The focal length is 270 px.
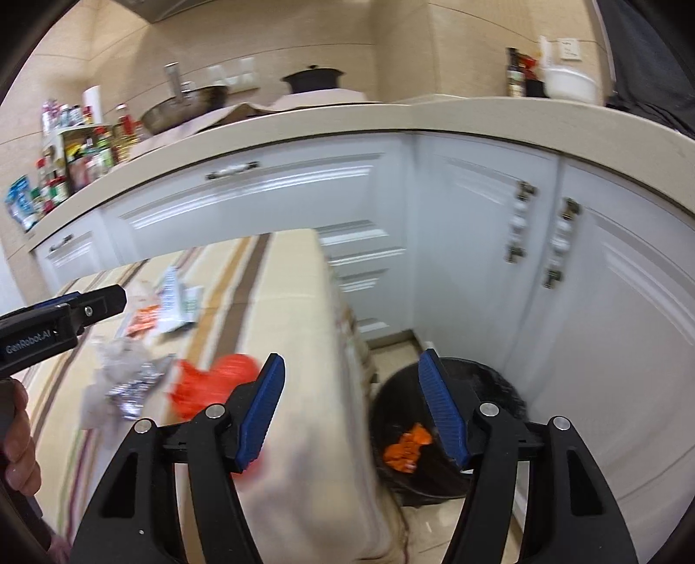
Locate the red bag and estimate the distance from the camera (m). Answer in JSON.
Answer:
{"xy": [217, 382], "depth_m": 0.139}

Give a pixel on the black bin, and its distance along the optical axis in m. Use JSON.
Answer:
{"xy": [491, 391], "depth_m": 0.424}

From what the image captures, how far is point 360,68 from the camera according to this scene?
2.739 ft

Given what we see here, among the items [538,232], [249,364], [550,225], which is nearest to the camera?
[249,364]

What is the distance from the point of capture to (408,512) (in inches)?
17.80

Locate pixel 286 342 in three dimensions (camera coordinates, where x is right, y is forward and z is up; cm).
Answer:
(-5.7, 22.8, -4.5)

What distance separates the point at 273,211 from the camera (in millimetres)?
572

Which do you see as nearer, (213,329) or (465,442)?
(465,442)

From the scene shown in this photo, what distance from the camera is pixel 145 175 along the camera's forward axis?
420mm

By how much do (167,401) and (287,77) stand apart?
863mm

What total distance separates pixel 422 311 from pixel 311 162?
1.685ft

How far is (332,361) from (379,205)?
501 mm

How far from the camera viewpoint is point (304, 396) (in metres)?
0.181

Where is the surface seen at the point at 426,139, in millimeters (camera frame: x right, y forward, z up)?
(168, 509, 341)

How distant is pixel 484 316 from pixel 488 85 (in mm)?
683

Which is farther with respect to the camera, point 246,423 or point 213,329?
point 213,329

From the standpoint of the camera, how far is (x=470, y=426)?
6.9cm

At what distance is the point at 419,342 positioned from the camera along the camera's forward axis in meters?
0.855

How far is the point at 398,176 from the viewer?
59.7cm
